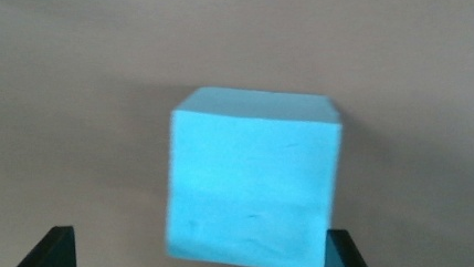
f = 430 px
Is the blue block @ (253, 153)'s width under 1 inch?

No

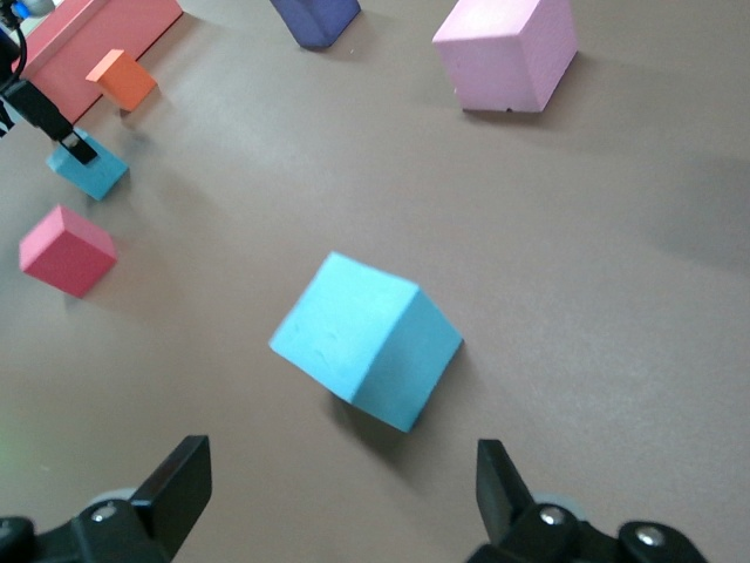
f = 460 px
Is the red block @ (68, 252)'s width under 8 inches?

Yes

